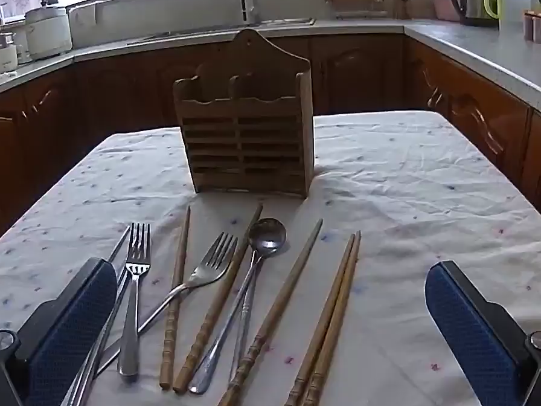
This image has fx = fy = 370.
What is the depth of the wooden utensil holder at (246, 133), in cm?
44.4
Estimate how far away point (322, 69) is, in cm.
138.3
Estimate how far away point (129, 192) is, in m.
0.464
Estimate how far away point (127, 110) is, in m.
1.567
